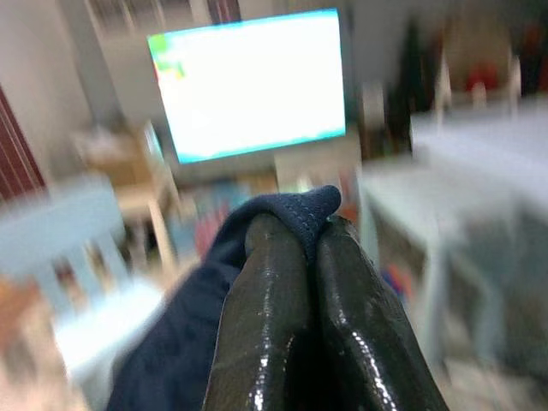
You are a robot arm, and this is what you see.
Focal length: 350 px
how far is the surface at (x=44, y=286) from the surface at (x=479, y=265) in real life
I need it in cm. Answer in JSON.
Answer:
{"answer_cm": 111.7}
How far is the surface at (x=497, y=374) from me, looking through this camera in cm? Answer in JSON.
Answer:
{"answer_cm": 93.5}
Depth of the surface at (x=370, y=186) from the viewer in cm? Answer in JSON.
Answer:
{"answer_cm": 112.8}
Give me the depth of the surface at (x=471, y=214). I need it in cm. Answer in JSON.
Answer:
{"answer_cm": 89.0}
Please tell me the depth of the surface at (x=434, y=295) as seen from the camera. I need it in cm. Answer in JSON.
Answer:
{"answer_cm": 89.1}
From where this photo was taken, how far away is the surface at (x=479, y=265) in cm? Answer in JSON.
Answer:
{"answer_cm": 85.8}
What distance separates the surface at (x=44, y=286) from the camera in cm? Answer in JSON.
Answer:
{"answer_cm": 89.3}
